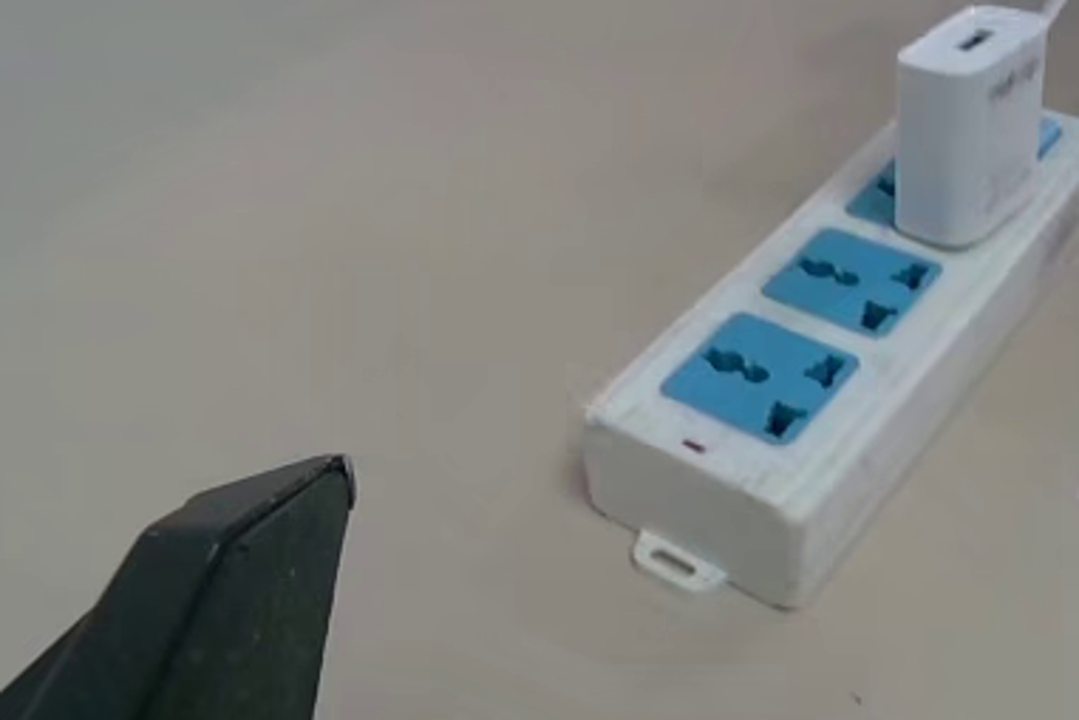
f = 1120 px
what length is the white charger near 972,75
I need it in centimetres. Round it. Answer: 6 centimeters
Give the depth of the power strip near 766,423 relative to the camera. I need it in centimetres. Round it. Answer: 24 centimeters
